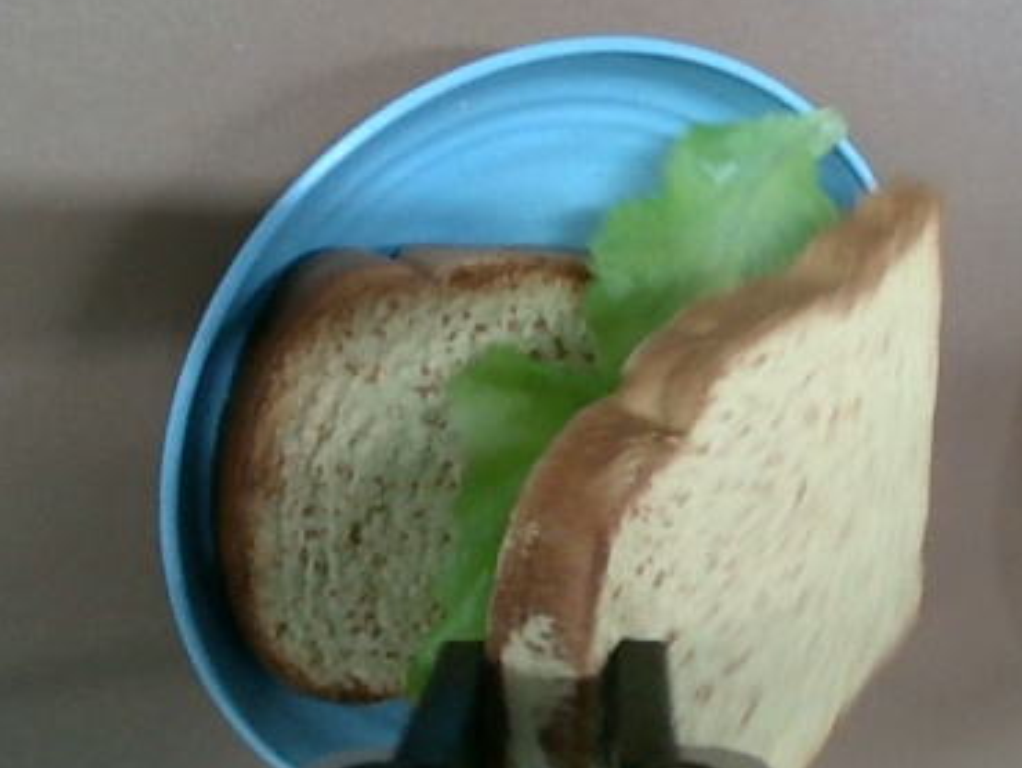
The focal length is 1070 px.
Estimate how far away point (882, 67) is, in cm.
30.1
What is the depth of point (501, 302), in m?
0.236
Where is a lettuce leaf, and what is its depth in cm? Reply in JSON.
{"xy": [738, 203], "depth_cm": 20.6}
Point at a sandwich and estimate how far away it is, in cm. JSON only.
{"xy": [548, 454], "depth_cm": 15.9}
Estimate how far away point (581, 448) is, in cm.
15.5
